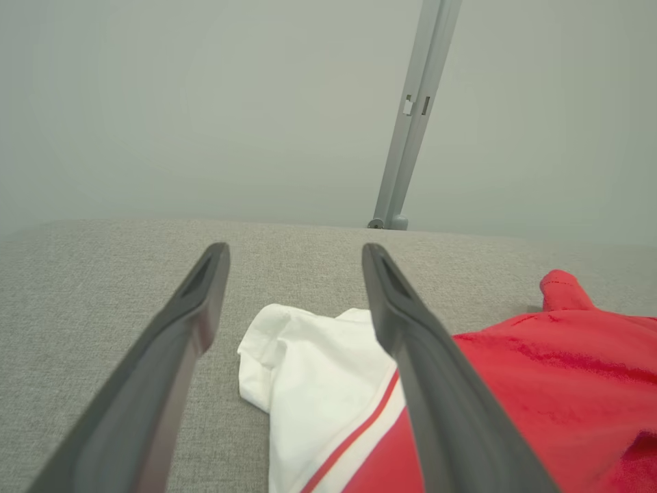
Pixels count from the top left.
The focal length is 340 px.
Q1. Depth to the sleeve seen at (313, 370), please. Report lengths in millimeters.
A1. ~204 mm.

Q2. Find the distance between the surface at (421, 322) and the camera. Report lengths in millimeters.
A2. ~79 mm.

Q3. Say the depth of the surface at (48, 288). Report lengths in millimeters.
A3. ~259 mm.

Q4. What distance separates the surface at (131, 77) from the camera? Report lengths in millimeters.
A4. ~536 mm.

